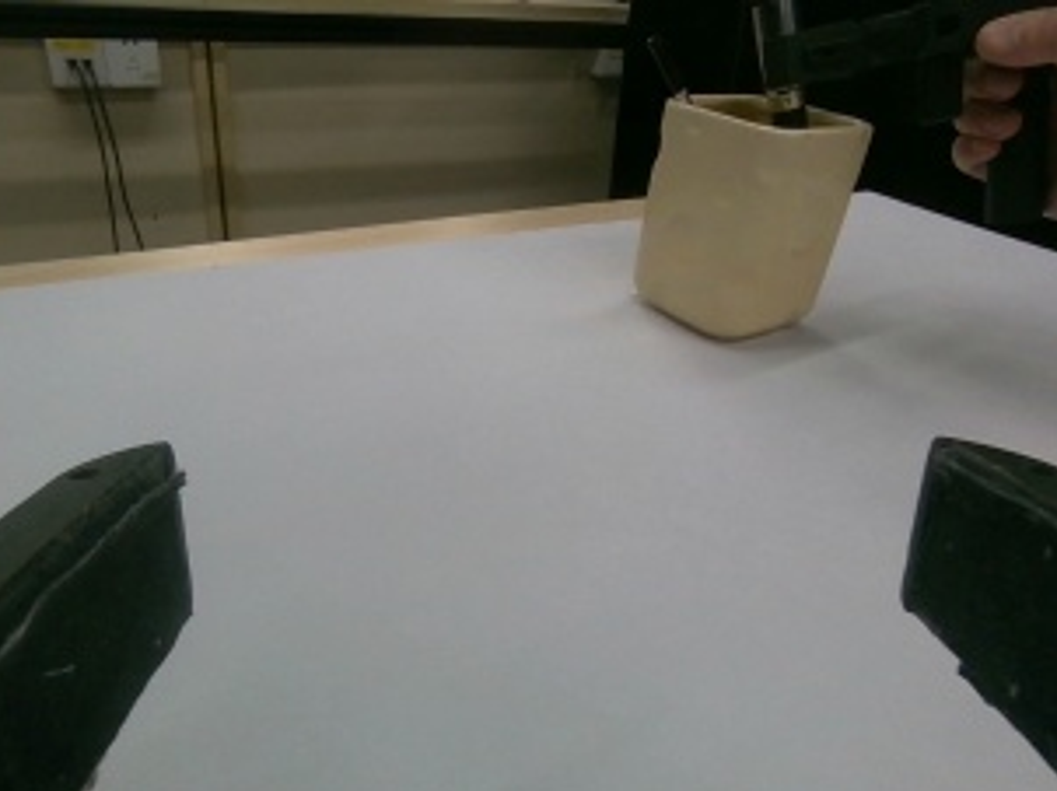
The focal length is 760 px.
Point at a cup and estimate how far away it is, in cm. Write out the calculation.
Location: (754, 180)
Edges: (650, 198), (835, 237)
Size in pixels = sqrt((835 - 650)**2 + (237 - 198)**2) = 189 px
Physical size ~ 9.5 cm
Depth = focal length * physical size / size in pixels = 760 * 9.5 / 189 = 38.2 cm
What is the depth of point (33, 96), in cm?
121.9
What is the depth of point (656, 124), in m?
1.480
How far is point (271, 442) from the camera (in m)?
0.293
